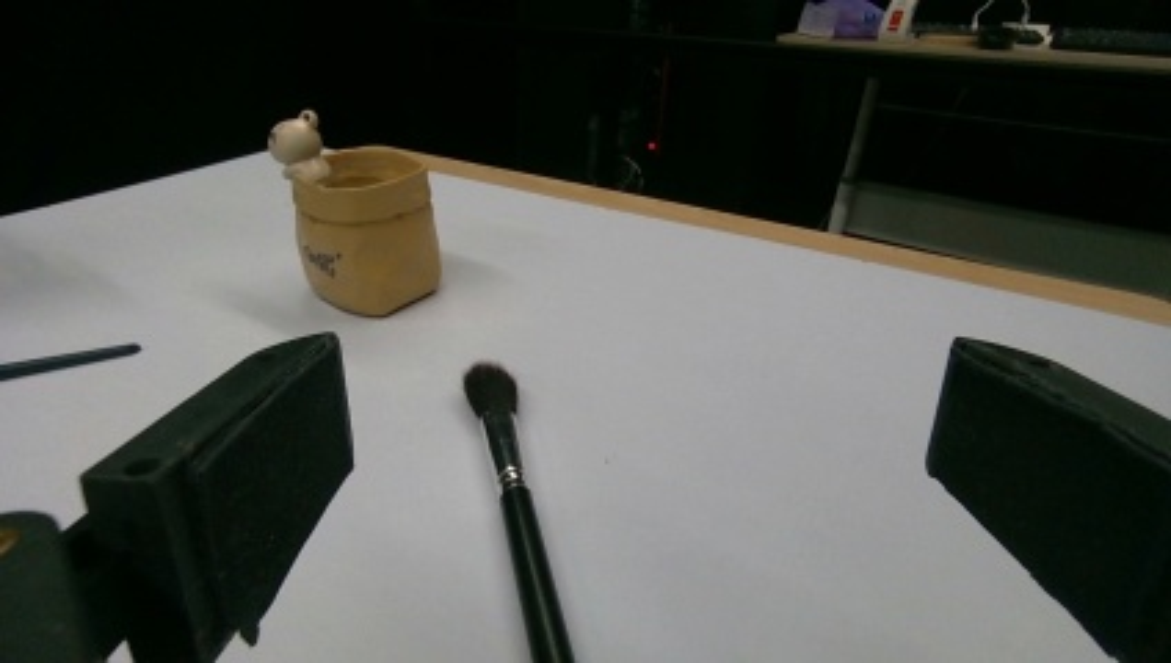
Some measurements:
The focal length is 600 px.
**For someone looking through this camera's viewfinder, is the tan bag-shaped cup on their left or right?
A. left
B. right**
A

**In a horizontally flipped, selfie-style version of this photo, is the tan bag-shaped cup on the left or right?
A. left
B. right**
B

